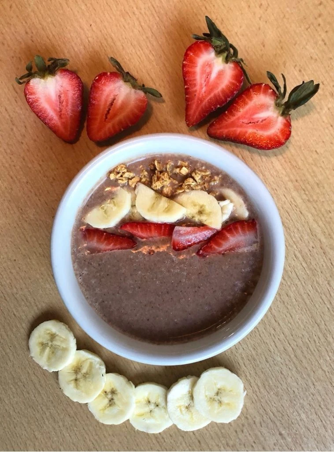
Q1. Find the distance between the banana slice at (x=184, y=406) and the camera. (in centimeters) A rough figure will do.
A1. 37 centimeters.

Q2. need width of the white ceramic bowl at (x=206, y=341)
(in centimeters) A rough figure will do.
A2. 14 centimeters.

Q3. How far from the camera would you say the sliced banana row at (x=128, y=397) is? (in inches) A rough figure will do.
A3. 15 inches.

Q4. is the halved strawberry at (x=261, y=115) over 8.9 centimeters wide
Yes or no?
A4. No.

